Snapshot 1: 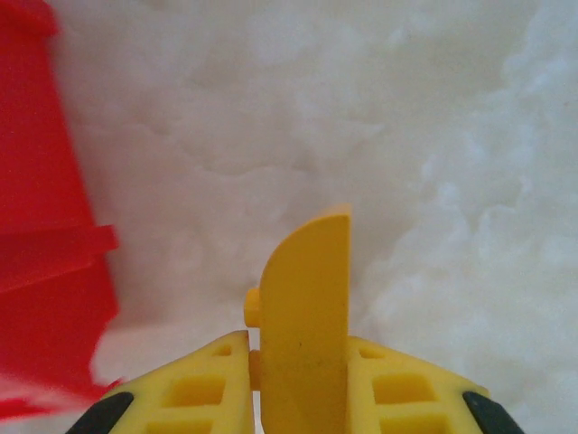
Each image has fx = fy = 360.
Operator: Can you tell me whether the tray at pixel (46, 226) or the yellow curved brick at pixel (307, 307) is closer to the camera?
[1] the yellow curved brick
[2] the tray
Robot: [1] the yellow curved brick
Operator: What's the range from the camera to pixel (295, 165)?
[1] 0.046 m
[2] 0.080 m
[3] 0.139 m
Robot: [3] 0.139 m
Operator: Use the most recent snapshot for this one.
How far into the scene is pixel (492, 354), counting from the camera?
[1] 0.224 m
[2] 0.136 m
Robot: [2] 0.136 m
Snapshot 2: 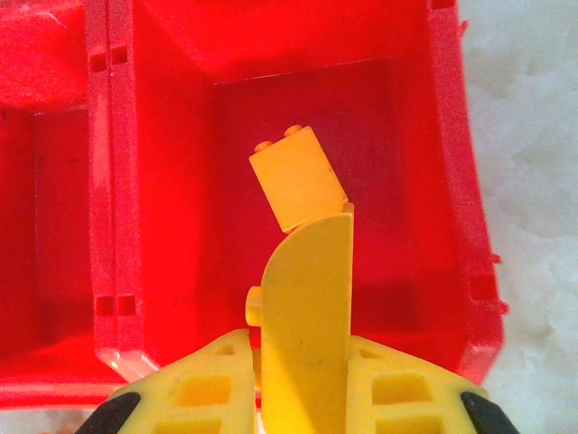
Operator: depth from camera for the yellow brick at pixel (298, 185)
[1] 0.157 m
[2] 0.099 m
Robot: [1] 0.157 m
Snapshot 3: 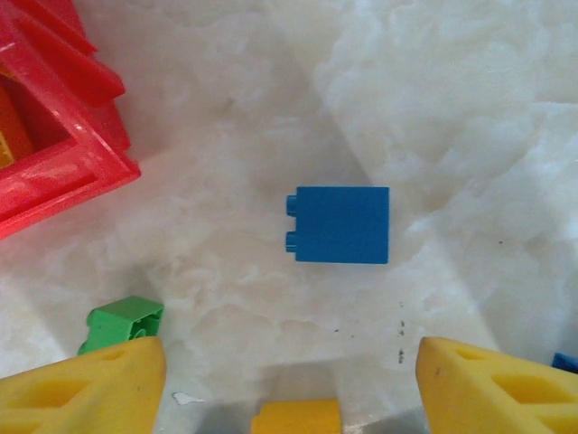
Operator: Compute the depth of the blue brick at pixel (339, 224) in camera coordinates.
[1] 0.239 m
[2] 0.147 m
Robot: [2] 0.147 m
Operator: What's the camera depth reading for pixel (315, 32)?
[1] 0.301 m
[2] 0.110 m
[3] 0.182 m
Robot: [3] 0.182 m
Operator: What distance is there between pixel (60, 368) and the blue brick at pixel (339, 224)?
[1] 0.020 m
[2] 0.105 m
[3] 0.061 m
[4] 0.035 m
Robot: [2] 0.105 m
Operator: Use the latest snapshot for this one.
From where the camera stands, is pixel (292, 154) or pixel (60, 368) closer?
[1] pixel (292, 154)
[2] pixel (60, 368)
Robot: [2] pixel (60, 368)
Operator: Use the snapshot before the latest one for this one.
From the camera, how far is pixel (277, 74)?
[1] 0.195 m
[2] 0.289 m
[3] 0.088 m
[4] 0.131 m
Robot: [1] 0.195 m
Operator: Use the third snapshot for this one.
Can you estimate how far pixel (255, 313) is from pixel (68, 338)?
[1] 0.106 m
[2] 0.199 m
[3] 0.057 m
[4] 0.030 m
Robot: [1] 0.106 m
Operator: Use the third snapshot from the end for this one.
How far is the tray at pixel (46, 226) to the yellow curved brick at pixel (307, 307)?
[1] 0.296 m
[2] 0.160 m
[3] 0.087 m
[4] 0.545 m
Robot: [3] 0.087 m
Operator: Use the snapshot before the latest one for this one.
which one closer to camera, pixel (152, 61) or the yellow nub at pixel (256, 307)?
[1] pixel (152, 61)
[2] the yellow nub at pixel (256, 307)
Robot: [2] the yellow nub at pixel (256, 307)
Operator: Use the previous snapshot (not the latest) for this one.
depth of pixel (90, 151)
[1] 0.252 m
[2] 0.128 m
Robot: [2] 0.128 m
